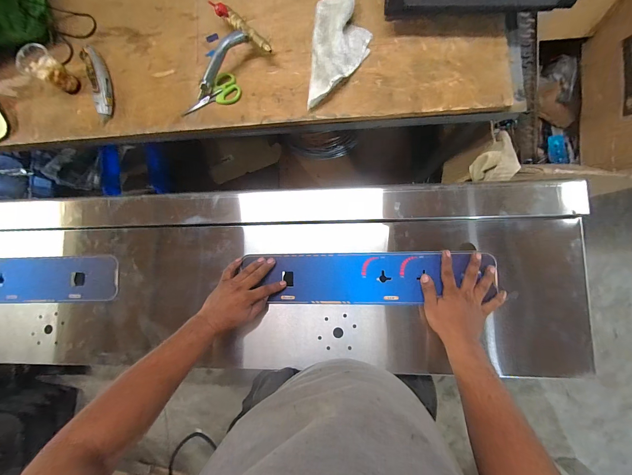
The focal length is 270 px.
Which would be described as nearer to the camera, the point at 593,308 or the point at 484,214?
the point at 484,214

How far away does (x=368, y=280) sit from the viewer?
534 millimetres

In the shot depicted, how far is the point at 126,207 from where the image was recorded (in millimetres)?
587

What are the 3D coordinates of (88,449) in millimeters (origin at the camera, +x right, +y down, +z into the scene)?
(-242, 225, 291)

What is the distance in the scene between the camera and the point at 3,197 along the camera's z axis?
1.181 meters

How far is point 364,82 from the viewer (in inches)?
20.68

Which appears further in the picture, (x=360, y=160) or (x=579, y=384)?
(x=579, y=384)

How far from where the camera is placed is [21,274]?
0.617 metres

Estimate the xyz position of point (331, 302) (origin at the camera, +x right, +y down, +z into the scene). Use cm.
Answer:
(3.1, 12.9, 53.9)

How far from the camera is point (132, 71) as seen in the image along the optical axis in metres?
0.569

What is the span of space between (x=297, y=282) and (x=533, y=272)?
17.90 inches

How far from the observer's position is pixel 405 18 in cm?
53.2

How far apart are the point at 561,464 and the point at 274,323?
1.483 metres

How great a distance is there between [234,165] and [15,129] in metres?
0.615

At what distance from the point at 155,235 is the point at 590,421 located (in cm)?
177.3

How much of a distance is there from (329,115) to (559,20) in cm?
92.6

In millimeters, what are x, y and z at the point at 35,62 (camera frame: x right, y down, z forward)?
(-556, -346, 542)

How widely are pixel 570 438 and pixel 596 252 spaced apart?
0.795 metres

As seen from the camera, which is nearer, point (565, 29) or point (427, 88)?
point (427, 88)

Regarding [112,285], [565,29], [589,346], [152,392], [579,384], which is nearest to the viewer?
[152,392]

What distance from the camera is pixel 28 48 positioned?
534 millimetres

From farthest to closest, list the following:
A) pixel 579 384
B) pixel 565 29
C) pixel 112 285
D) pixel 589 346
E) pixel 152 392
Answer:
1. pixel 579 384
2. pixel 565 29
3. pixel 112 285
4. pixel 589 346
5. pixel 152 392

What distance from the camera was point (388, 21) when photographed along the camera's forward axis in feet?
1.743
